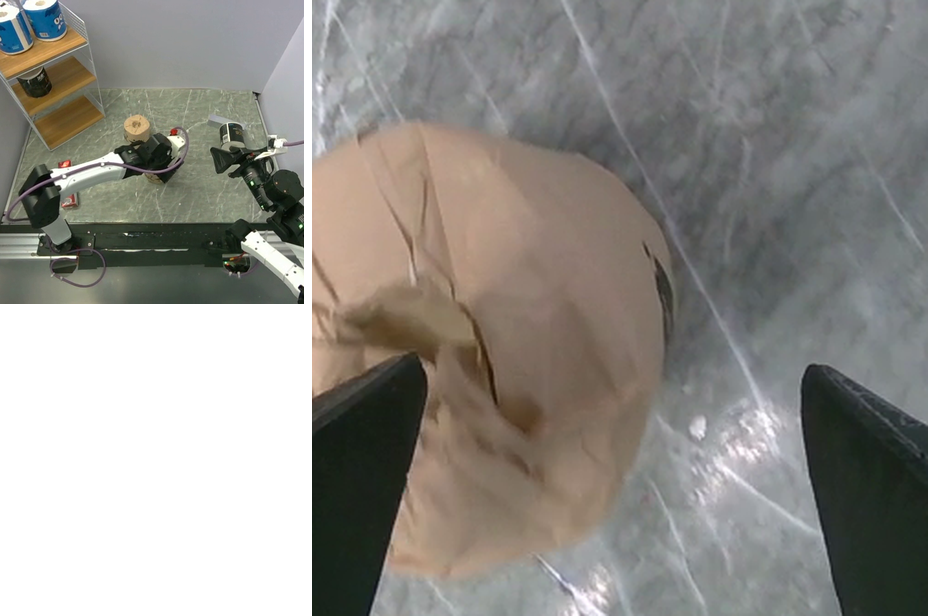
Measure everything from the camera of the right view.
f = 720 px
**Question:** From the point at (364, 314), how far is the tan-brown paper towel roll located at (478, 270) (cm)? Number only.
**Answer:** 3.2

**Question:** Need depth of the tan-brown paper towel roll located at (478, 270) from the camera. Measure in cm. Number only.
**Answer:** 15.3

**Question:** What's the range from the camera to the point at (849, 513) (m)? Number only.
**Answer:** 0.116

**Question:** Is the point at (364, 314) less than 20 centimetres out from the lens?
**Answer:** yes

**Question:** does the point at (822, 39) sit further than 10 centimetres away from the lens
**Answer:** yes

